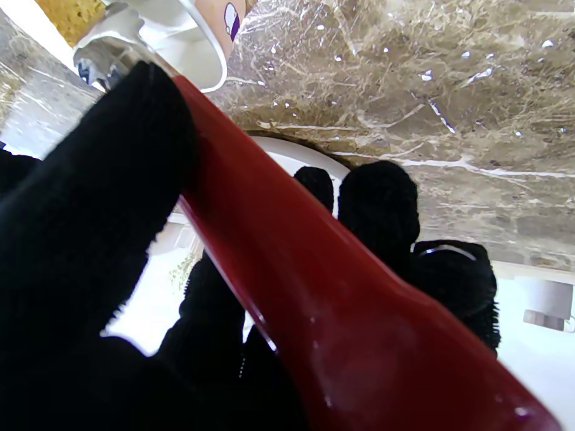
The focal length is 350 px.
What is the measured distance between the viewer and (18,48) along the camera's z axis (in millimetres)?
366

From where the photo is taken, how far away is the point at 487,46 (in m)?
0.21

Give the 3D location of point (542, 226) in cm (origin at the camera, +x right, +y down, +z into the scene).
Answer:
(26.7, 1.2, 38.9)

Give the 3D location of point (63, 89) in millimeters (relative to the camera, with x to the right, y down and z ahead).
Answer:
(-292, -164, 425)

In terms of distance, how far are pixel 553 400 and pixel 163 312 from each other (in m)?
0.80

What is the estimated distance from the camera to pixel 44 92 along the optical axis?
44.7cm

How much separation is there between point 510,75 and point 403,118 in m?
0.08

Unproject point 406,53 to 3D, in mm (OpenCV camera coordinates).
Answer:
(76, -104, 232)

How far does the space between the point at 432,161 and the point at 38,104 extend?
54.3 centimetres

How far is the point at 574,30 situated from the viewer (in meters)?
0.19

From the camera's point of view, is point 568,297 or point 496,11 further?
point 568,297

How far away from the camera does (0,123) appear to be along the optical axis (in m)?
0.64

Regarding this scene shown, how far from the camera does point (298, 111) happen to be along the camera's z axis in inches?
12.72

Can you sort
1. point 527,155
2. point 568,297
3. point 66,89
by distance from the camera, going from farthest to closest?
point 568,297 → point 66,89 → point 527,155

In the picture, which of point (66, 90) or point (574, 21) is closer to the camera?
point (574, 21)

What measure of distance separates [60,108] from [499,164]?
1.813 feet

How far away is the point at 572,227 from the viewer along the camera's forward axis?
373 millimetres

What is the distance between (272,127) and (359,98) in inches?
4.20

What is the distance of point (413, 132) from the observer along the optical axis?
305mm

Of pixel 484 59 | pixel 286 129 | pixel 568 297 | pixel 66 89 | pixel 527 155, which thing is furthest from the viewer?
pixel 568 297

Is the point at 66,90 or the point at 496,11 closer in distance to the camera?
the point at 496,11

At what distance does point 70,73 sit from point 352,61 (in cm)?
33.5

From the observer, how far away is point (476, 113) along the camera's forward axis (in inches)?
10.42
